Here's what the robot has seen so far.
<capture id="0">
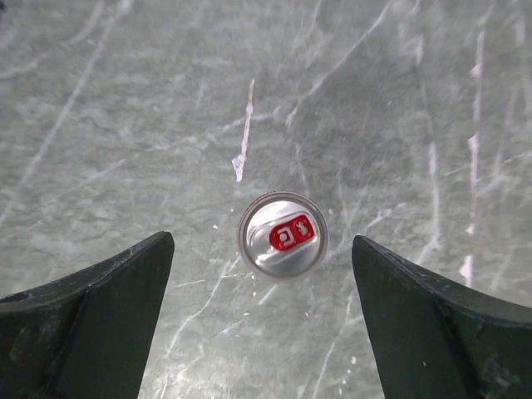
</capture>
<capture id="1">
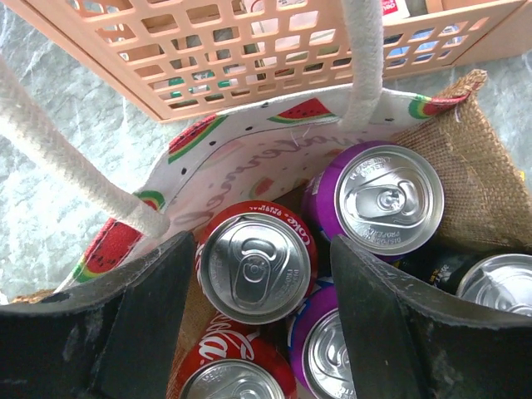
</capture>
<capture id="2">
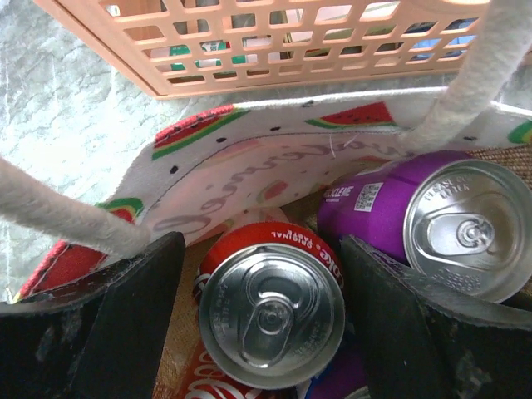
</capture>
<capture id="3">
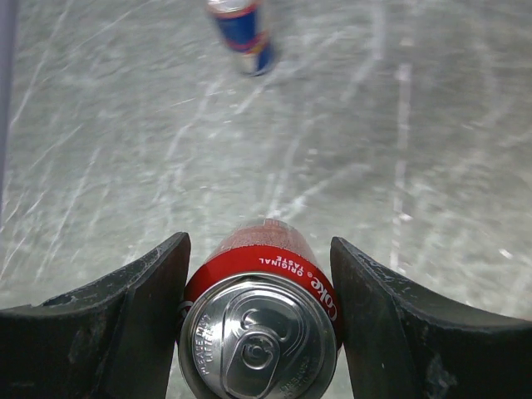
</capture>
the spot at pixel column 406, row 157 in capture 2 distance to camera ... 12.9 centimetres.
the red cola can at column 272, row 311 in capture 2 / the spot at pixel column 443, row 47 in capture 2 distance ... 18.0 centimetres.
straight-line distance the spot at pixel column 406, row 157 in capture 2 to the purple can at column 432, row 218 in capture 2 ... 2.6 centimetres.
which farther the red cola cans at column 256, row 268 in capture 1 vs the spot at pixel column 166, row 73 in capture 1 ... The spot at pixel column 166, row 73 in capture 1.
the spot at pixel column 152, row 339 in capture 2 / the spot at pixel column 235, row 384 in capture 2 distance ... 4.7 centimetres.
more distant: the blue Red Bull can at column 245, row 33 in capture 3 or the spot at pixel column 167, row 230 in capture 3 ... The spot at pixel column 167, row 230 in capture 3.
